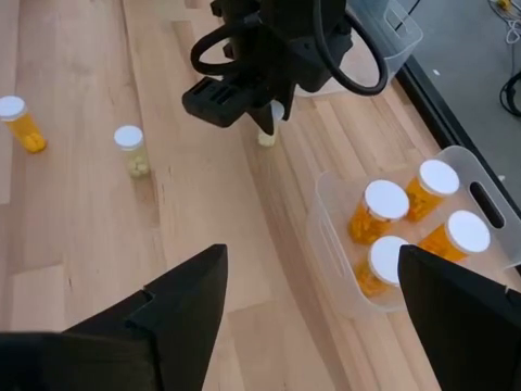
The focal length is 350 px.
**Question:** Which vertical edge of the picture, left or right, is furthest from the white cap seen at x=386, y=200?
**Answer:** left

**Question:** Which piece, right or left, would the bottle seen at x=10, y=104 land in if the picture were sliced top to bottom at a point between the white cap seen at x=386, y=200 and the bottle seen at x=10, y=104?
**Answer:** left

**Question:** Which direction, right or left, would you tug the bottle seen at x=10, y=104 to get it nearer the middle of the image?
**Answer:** right

